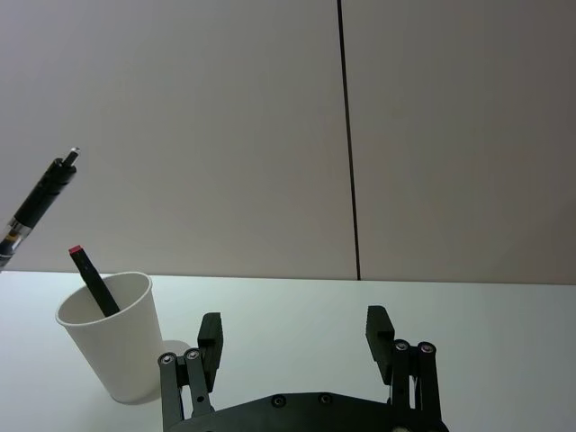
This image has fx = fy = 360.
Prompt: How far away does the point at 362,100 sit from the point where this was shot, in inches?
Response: 16.0in

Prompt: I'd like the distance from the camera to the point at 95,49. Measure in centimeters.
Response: 46.0cm

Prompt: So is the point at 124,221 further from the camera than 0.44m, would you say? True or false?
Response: true

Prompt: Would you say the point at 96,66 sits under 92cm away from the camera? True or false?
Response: true

